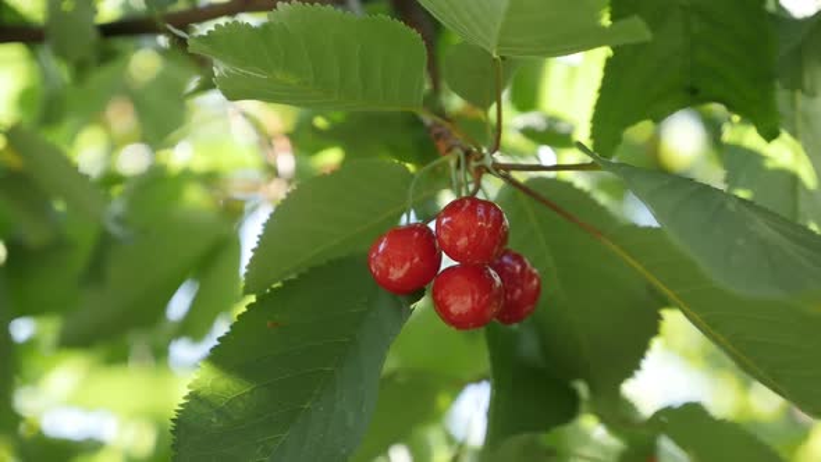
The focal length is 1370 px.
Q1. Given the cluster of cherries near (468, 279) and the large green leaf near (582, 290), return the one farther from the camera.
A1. The more distant is the large green leaf.

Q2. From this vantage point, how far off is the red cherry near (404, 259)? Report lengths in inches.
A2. Estimated at 14.6 in.

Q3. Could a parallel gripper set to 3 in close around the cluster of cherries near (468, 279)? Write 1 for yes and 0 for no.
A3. 1

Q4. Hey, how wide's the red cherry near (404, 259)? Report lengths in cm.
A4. About 2.0 cm.

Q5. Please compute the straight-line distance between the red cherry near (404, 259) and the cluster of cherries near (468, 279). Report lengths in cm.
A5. Best guess: 1.8 cm.

